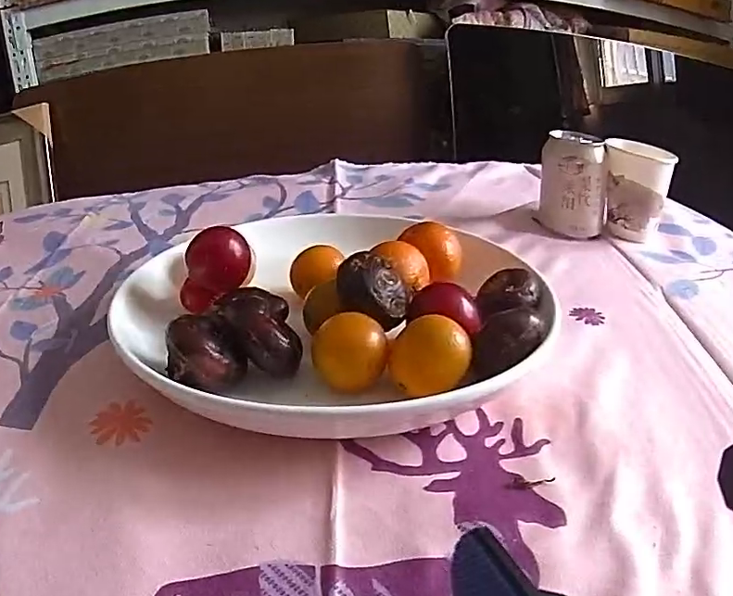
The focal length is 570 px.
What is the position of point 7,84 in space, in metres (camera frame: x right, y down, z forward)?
(-0.784, -0.532, 1.069)

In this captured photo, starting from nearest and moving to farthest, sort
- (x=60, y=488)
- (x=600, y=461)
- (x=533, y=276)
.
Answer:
(x=60, y=488) → (x=600, y=461) → (x=533, y=276)

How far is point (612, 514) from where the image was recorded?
0.217 m

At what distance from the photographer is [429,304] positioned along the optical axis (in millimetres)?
293

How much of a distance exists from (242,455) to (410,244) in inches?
6.44

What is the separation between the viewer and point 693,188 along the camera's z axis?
4.282 feet

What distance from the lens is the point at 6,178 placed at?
1.015m

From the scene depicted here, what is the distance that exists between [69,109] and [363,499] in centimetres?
115.5

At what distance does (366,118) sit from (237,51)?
1.005ft

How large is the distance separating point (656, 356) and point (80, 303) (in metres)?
0.395

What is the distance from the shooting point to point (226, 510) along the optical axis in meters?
0.214

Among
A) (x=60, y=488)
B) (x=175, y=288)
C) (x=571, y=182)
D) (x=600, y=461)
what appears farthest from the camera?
(x=571, y=182)

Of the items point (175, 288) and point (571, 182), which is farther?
point (571, 182)

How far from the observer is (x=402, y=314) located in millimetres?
293

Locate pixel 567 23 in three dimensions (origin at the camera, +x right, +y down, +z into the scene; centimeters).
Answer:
(57.1, -72.5, 133.2)

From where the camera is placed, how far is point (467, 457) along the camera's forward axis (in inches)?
9.76

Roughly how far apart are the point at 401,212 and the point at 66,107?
0.906m

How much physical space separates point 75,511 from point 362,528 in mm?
120

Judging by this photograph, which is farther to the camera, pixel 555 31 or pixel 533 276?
pixel 555 31

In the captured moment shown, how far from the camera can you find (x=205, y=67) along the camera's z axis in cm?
110.8

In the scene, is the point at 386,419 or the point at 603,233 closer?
the point at 386,419

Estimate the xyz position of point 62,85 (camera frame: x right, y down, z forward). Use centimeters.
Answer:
(-61.9, -48.5, 104.9)

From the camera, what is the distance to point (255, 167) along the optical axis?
1.188 metres
